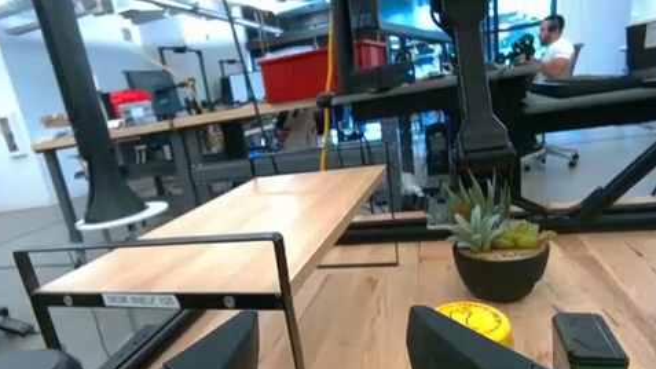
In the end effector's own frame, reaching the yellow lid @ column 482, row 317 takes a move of 9.8 cm to the right, 7.0 cm down and 13.7 cm forward.
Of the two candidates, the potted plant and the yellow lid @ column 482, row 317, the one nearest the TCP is the yellow lid.
